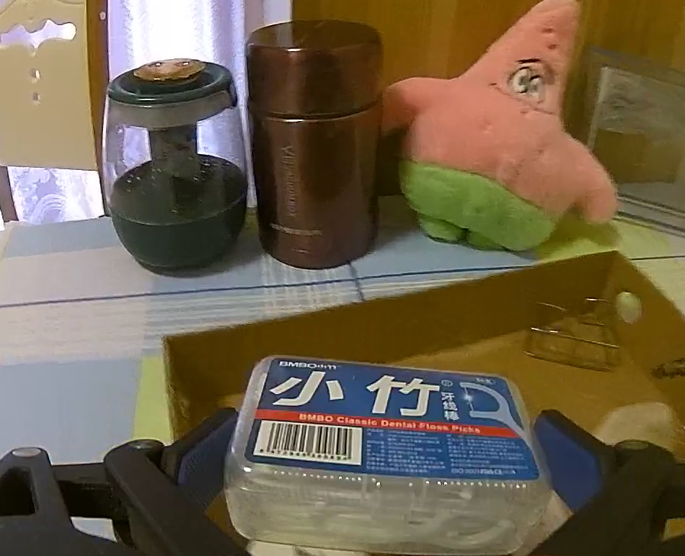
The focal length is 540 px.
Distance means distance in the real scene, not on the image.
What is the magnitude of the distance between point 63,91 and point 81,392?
83.1 cm

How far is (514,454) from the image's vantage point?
0.399ft

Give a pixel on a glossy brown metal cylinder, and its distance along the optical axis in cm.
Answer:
(314, 145), 39.9 cm

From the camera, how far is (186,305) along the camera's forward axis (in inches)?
16.51

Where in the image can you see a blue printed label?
(386, 441)

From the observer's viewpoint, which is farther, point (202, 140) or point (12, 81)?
point (12, 81)

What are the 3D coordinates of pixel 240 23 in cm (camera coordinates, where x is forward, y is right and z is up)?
(118.1, -25.4, 60.9)

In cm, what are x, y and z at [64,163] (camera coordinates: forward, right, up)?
(102.7, -59.7, 24.3)

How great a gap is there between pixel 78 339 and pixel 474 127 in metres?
0.355

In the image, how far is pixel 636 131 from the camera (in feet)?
1.608

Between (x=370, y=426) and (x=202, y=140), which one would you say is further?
(x=202, y=140)

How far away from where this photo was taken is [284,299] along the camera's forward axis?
431 millimetres

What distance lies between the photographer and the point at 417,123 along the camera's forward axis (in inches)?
17.72

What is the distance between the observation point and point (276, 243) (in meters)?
0.460

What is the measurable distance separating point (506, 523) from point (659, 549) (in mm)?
65

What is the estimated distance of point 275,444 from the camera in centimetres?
12.3

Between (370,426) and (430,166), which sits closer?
(370,426)

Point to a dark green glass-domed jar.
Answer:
(174, 174)

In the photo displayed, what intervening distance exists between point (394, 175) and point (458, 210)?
0.233ft

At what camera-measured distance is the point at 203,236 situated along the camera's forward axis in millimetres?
431
